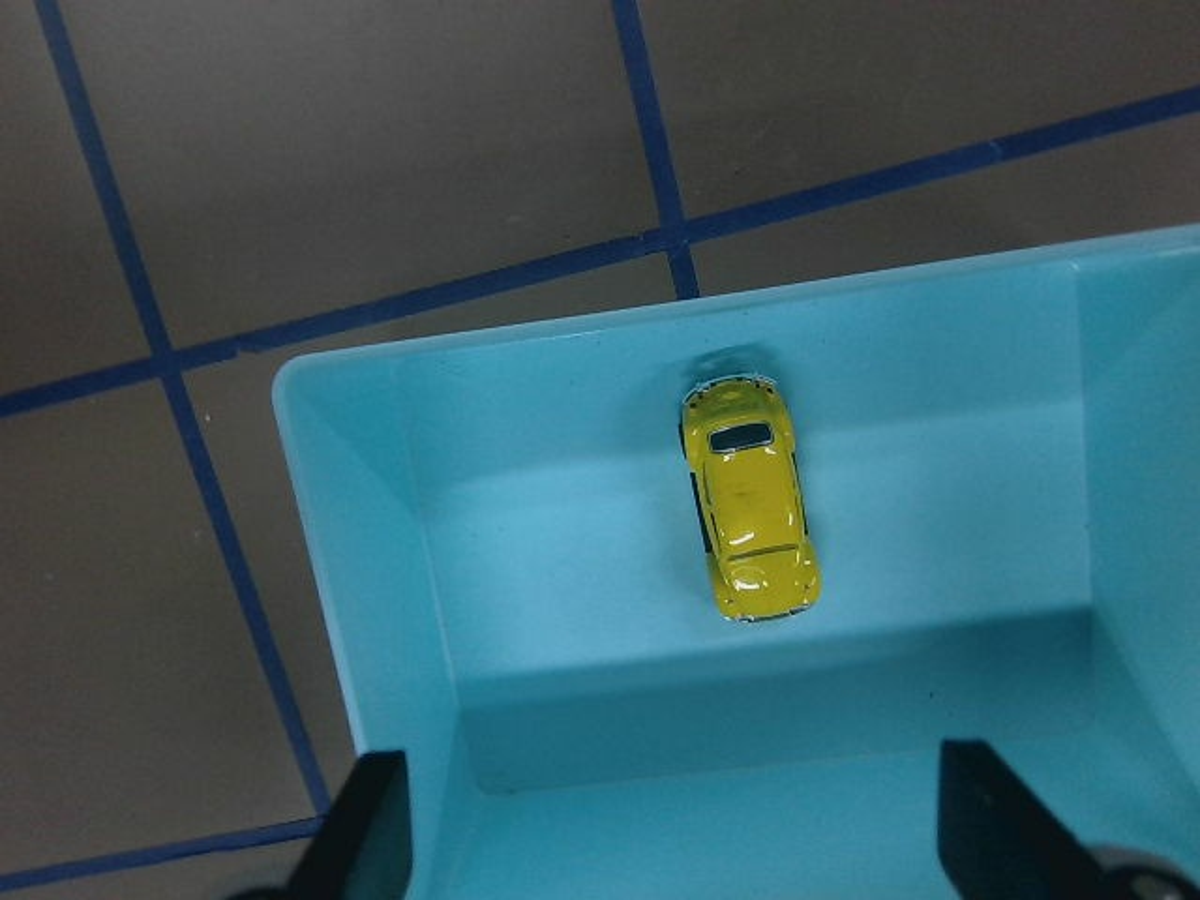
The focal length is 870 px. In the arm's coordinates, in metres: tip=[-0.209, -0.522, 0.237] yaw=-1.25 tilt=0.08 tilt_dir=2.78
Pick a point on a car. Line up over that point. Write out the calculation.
Car: pixel (735, 422)
Going straight down, the gripper lands at: (658, 497)
Gap right in the image: about 0.033 m
Gap up in the image: about 0.039 m
Image right, in the arm's axes = (cos(yaw), sin(yaw)) = (cos(-1.25), sin(-1.25)) = (0.315, -0.949)
Image up, in the arm's axes = (-sin(yaw), cos(yaw)) = (0.949, 0.315)
Move = gap right * image right + gap up * image up = 0.033 * (0.315, -0.949) + 0.039 * (0.949, 0.315) = (0.047, -0.019) m
Goal = tip + move = (-0.209, -0.522) + (0.047, -0.019) = (-0.162, -0.541) m
Length of the move = sqrt(0.047^2 + (-0.019)^2) = 0.051 m
Lined up already (within 0.02 m)? 0.051 >= 0.02, so no
